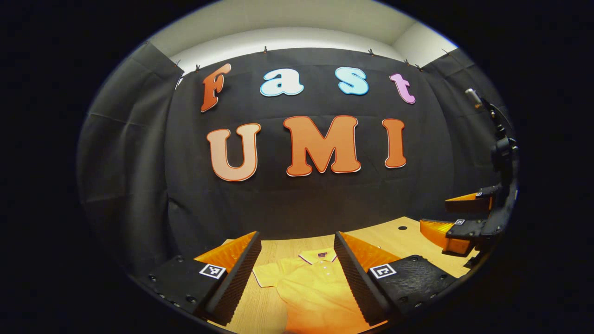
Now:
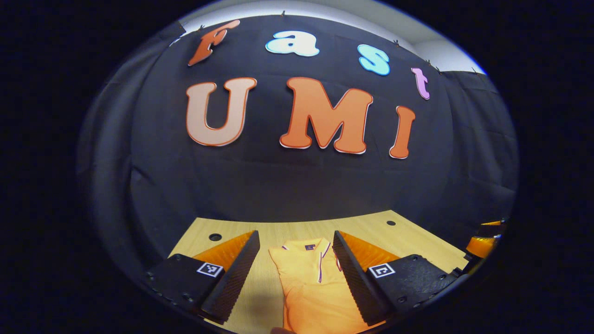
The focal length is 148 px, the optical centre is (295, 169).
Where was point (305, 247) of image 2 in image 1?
[318, 254]
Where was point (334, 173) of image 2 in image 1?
[337, 196]
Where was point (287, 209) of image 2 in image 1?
[304, 229]
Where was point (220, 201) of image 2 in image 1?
[249, 227]
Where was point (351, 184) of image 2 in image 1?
[353, 202]
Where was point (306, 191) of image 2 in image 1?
[316, 213]
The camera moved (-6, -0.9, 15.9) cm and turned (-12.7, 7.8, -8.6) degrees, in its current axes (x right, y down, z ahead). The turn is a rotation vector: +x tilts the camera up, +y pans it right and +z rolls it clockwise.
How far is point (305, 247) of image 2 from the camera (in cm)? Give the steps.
Match in image 1: (318, 254)
Lens distortion: too large to triangulate
Estimated depth ≈ 42.5 cm
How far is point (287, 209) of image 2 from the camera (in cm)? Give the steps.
Match in image 1: (304, 229)
Lens distortion: too large to triangulate
Estimated depth ≈ 59.7 cm
